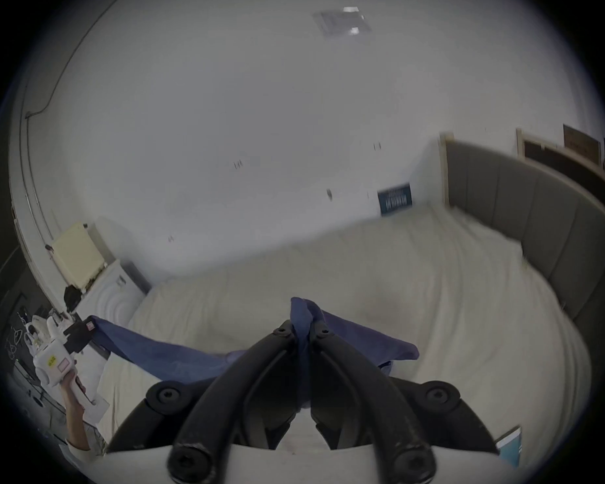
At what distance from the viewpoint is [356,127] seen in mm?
673

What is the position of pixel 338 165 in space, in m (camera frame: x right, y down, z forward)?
(0.157, -0.338, 0.764)

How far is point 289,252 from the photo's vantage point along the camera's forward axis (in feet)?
2.615

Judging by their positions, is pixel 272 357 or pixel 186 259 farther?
pixel 186 259

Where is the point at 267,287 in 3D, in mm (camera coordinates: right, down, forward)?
(-125, 164, 650)

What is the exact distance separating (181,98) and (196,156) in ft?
1.028

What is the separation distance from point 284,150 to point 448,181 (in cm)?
73.2

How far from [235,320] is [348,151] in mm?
799

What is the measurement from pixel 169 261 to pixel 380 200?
1.341 m

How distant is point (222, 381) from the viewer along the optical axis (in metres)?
0.050

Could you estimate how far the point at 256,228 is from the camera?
0.923 m

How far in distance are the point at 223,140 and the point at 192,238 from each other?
573 millimetres

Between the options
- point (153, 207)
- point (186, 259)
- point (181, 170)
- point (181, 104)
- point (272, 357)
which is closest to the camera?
point (272, 357)

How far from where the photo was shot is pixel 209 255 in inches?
39.88

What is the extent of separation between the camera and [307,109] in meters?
0.637

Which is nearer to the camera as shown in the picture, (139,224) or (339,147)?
(339,147)

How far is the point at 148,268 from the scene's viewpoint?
1.094 meters

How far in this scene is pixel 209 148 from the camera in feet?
2.318

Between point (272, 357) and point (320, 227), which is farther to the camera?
point (320, 227)

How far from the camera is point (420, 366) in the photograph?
10.40 inches

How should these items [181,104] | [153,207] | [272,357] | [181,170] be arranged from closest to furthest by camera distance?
[272,357] < [181,104] < [181,170] < [153,207]

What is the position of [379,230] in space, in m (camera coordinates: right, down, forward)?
(0.302, -0.046, 0.689)

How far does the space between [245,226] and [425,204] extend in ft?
2.837
